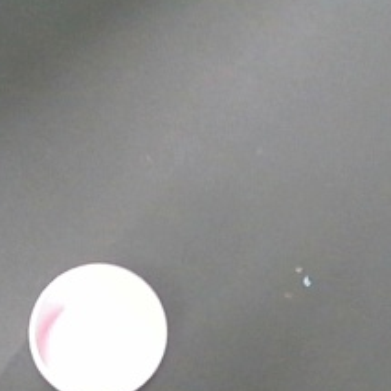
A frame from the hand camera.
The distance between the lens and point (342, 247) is 55.2 cm.
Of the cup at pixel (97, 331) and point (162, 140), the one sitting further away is point (162, 140).
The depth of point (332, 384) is 51.6 cm.
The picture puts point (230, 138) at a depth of 54.6 cm.
